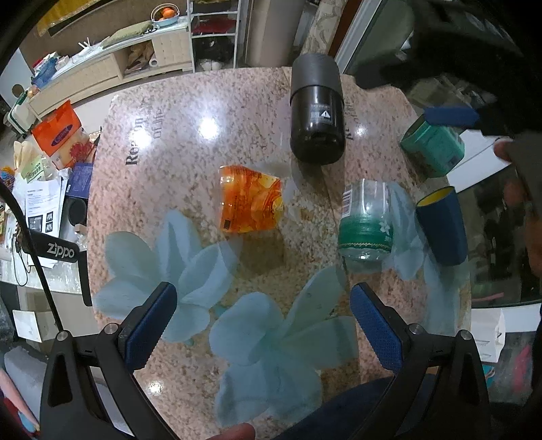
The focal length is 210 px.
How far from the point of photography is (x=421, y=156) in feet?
0.87

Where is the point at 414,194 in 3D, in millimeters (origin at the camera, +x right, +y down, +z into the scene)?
(246, -51, 282)

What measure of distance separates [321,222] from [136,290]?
233 millimetres

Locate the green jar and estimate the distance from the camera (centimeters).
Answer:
[368, 227], 18.7 centimeters

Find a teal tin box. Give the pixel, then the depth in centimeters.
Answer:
[434,146], 23.2 centimeters

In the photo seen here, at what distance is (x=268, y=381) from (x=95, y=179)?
0.35 meters

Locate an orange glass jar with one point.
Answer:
(251, 201)

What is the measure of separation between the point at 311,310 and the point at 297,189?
143 mm

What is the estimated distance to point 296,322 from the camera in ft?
0.70

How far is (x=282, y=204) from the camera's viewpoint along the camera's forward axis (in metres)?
0.19

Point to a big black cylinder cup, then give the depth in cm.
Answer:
[317,108], 20.6 cm

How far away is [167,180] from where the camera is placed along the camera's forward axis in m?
0.23

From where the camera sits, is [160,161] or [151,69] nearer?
[160,161]

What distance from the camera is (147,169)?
229 millimetres

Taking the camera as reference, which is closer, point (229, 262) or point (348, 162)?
point (229, 262)

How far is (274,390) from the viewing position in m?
0.19

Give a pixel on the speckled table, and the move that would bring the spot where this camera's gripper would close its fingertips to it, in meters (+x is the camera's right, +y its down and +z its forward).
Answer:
[203,142], offset (-0.082, -0.142, 0.117)

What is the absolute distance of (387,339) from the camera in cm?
6.6

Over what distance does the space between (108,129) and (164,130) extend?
11.2cm

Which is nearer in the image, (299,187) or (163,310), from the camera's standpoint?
(163,310)

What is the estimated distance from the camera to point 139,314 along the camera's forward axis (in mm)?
74

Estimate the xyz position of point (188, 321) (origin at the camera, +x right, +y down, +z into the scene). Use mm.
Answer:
(-85, 104, 196)
